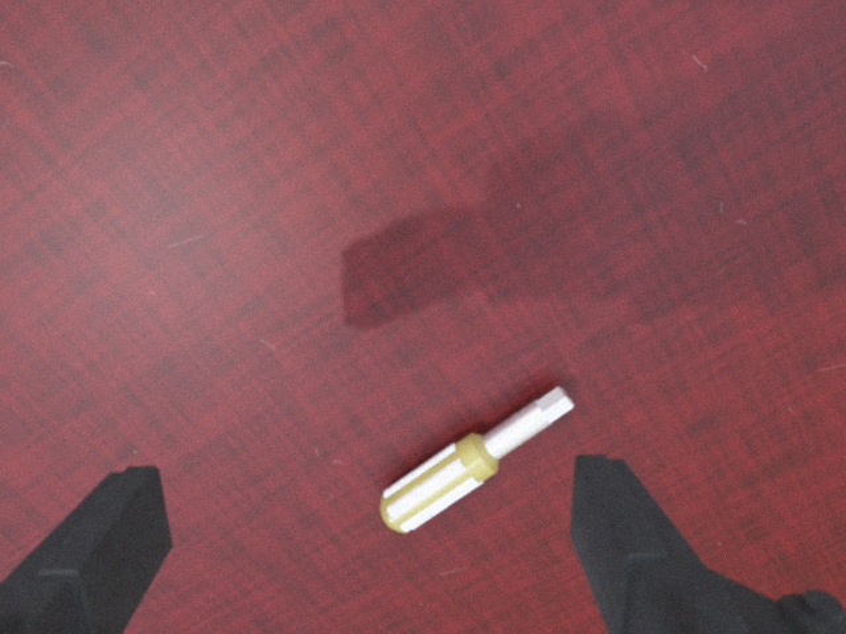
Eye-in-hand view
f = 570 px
**Question:** Does the screwdriver lie on the left-hand or right-hand side of the gripper?
(A) left (B) right
**Answer:** B

**Question:** Is the tool tip left of the surface at 122,279?
(A) Yes (B) No
**Answer:** B

**Question:** Would the hand remain short of the screwdriver following a 100 mm forward move along its axis?
(A) Yes (B) No
**Answer:** B

**Question:** Determine how far the end effector tips are from the surface at 834,110.
(A) 185 mm (B) 90 mm
**Answer:** A

